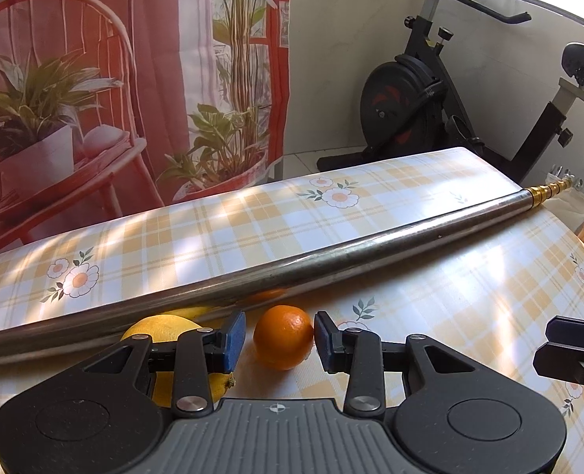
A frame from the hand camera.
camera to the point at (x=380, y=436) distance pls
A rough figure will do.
Approx. 5 centimetres.
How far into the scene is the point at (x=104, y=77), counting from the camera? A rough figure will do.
Approx. 37 centimetres.
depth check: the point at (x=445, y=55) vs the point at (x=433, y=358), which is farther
The point at (x=445, y=55).
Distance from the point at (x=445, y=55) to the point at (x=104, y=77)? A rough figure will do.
Approx. 124 centimetres.
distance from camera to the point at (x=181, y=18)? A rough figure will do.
Approx. 43 centimetres.
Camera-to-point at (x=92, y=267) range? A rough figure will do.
Approx. 22 centimetres.
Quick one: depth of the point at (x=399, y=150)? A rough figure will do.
Approx. 110 centimetres.
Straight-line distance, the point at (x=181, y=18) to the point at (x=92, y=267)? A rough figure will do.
Approx. 51 centimetres.
